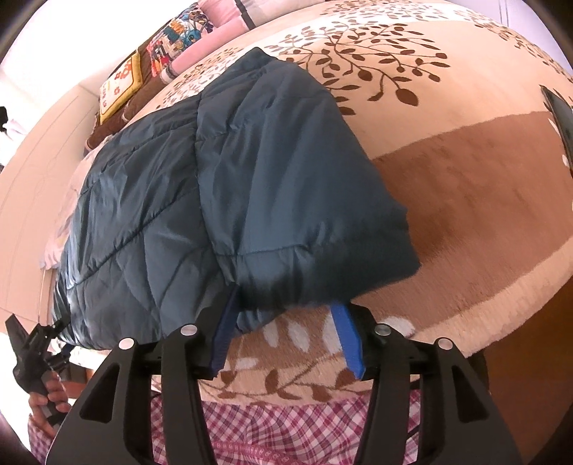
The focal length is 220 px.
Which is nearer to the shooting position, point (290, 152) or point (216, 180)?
point (290, 152)

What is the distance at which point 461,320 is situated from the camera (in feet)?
0.319

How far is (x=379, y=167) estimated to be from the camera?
6.06 inches

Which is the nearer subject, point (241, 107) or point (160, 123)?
point (241, 107)

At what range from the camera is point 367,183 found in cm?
9.8

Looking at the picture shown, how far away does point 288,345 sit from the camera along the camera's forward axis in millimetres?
142

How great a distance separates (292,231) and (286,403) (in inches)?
4.91

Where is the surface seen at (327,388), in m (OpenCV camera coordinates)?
(0.028, 0.102, 0.119)

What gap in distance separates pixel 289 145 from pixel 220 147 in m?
0.061

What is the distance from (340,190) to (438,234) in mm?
83

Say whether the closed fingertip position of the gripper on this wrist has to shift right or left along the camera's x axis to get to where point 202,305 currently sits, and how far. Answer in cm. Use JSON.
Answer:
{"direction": "left", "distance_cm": 5.3}

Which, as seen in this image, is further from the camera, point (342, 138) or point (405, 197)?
point (405, 197)

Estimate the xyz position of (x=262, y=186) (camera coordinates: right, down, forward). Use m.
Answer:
(-0.012, -0.027, 0.120)

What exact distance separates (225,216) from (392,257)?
3.88 inches

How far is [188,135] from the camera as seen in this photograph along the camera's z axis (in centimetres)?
16.6

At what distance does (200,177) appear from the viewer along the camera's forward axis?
0.490 ft

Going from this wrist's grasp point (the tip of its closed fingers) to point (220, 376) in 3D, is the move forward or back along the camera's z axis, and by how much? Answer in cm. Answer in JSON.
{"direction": "forward", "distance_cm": 2.3}

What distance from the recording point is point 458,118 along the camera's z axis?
5.20 inches

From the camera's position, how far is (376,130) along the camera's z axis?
16.6cm

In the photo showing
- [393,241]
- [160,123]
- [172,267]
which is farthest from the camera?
[160,123]

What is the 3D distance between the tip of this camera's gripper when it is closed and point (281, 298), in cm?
2.1

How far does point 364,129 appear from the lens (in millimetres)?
172

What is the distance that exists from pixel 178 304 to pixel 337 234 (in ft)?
0.366

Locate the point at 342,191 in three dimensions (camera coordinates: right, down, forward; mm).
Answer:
(26, -20, 98)

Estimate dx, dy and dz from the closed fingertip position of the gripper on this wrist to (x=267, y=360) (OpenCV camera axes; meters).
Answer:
(-0.014, 0.056, 0.014)

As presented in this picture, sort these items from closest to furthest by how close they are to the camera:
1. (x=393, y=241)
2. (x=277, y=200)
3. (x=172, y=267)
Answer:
(x=393, y=241) < (x=277, y=200) < (x=172, y=267)

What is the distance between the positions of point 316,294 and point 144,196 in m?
0.151
